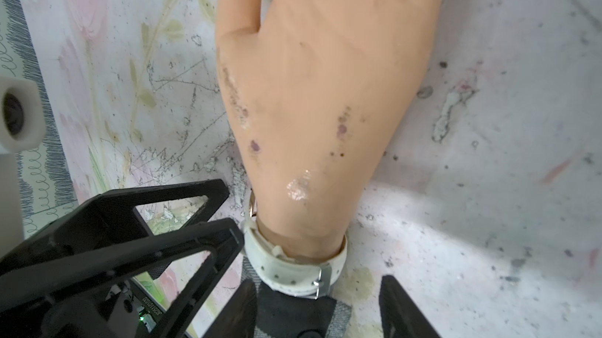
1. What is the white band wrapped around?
The wrist of the fake hand
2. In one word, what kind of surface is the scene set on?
Table
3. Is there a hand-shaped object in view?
Yes, there is.
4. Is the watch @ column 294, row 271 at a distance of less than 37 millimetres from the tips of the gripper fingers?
yes
